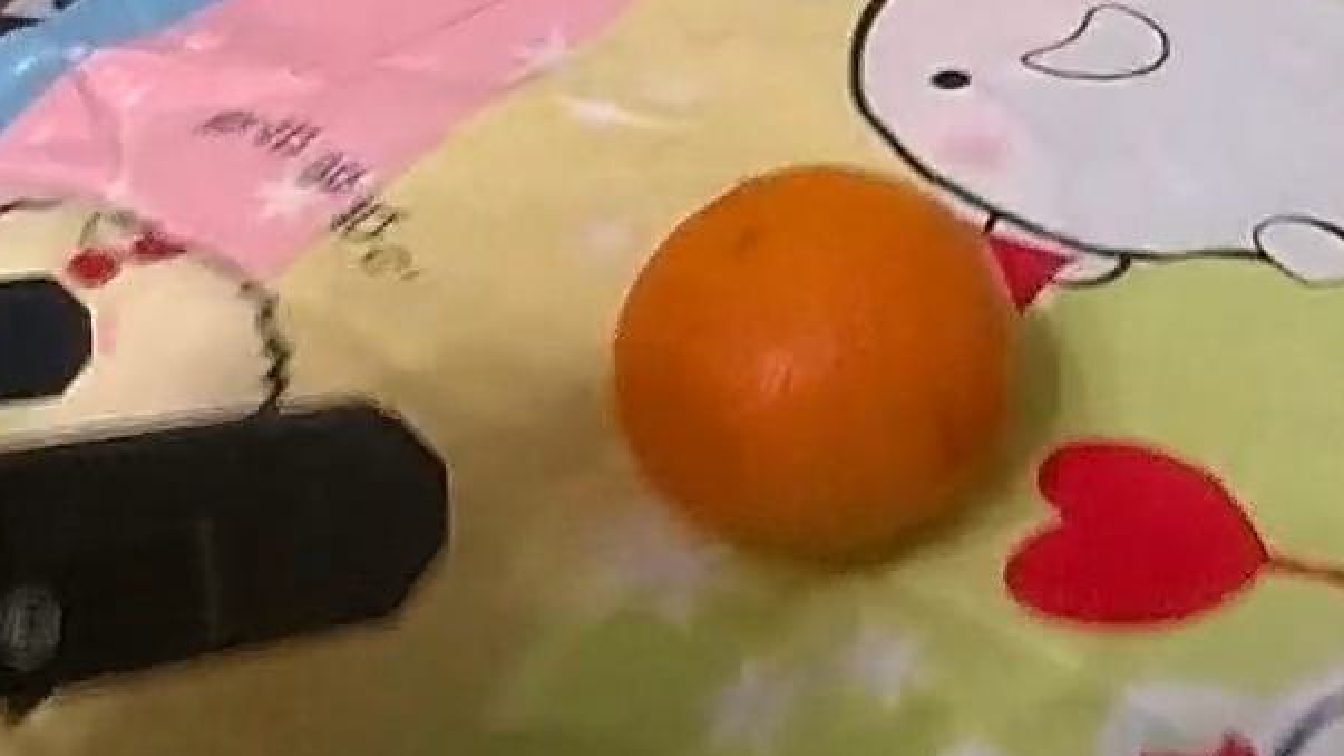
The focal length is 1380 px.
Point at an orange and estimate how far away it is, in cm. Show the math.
Position in the image: (814, 355)
Opposite edges: (616, 345), (1009, 381)
Apparent size = √((1009 - 616)² + (381 - 345)²) = 395 px
Real size ≈ 6.1 cm
Depth = focal length × real size / apparent size = 1380 × 6.1 / 395 = 21.3 cm
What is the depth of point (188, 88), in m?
0.349
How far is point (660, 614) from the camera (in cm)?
21.8
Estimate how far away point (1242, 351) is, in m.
0.239
